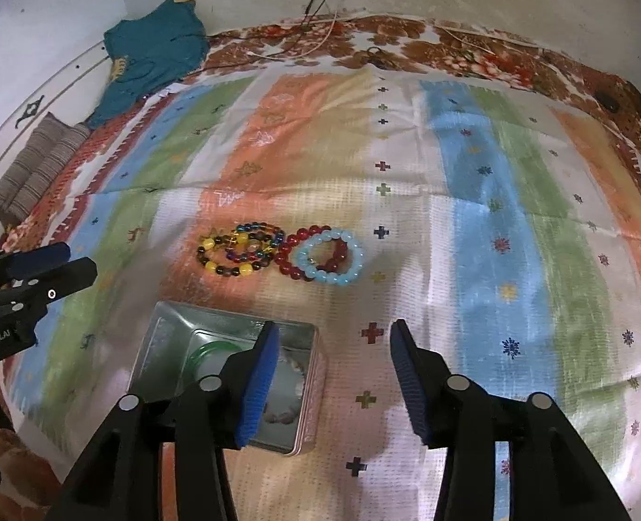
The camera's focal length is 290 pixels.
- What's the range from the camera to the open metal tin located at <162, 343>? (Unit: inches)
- The camera is 8.5 in from the open metal tin located at <162, 343>.
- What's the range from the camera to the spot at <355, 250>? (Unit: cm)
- I'd say 29.4 cm.
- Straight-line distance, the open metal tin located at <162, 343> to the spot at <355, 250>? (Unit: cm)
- It's about 20.7 cm.
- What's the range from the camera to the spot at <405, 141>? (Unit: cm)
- Looks like 38.5 cm.
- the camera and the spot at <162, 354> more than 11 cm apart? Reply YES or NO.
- YES
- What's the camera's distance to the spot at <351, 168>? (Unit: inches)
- I'd say 14.2 in.
